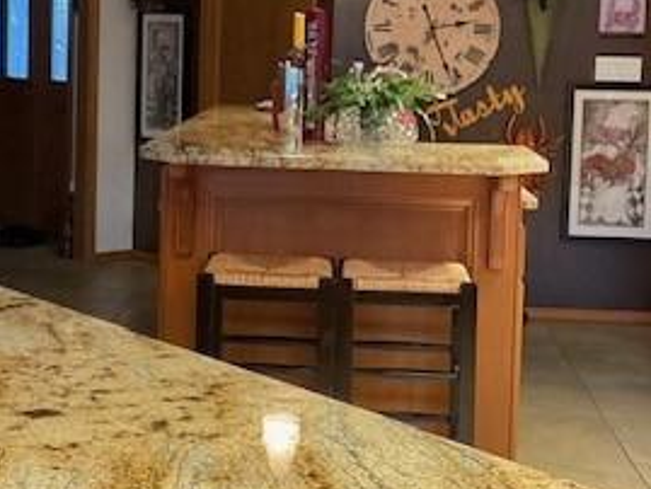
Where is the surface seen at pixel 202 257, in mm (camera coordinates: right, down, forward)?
(-369, 38, 3521)

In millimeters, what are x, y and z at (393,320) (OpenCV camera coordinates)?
(199, 223, 3563)

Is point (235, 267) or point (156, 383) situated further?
point (235, 267)

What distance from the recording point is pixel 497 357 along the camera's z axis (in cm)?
351

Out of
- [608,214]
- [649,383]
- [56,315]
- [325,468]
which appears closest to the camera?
[325,468]

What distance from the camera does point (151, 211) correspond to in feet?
21.3

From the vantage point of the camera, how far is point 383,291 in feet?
10.5

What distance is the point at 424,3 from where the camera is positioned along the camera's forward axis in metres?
5.45

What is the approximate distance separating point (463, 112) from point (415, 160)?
7.92ft

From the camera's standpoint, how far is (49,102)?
6.95m

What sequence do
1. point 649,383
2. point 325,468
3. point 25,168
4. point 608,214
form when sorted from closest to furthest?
1. point 325,468
2. point 649,383
3. point 608,214
4. point 25,168

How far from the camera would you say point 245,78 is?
19.5 ft

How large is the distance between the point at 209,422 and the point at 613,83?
4.81 meters

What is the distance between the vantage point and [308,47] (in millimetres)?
3659

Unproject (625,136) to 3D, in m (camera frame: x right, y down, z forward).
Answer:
(1.41, -0.51, 5.62)

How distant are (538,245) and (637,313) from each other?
57 centimetres

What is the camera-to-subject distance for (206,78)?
6036 mm

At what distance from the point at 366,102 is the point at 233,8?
2.52 m

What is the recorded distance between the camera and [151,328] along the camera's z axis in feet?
17.0

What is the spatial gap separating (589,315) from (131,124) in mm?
2625

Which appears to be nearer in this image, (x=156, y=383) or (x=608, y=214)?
(x=156, y=383)

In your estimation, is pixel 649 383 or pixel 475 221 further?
pixel 649 383

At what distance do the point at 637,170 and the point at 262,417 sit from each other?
4826 mm
